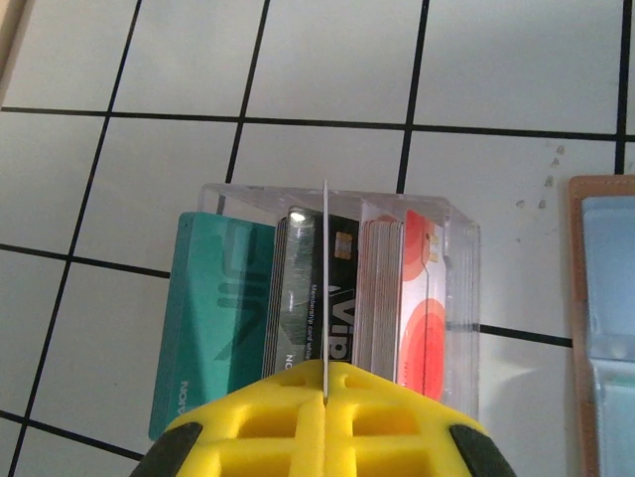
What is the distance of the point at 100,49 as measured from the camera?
0.278 metres

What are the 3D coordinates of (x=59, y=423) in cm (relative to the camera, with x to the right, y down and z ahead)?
(-15.1, 10.7, 22.8)

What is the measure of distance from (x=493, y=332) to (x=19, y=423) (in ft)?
0.902

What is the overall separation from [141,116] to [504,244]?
0.233 metres

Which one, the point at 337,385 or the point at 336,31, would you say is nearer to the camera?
the point at 337,385

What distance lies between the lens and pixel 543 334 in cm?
17.8

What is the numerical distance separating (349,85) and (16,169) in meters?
0.239

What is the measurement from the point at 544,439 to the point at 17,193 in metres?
0.345

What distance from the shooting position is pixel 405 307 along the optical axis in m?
0.142

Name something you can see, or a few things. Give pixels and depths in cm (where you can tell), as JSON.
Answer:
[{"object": "boxed dark card", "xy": [299, 297], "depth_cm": 15.2}, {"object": "clear box", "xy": [461, 297]}, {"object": "teal card", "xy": [213, 318], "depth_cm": 15.0}]

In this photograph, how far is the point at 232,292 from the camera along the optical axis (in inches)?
6.11

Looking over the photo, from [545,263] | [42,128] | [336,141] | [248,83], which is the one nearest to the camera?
[545,263]

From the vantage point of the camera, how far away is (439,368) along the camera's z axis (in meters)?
0.158

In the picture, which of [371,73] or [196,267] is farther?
[371,73]

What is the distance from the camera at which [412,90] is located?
21.6cm

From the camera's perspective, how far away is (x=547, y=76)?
0.200m

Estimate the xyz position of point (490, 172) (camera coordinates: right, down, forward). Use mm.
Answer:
(89, -35, 198)

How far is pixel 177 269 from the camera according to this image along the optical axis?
0.148 metres
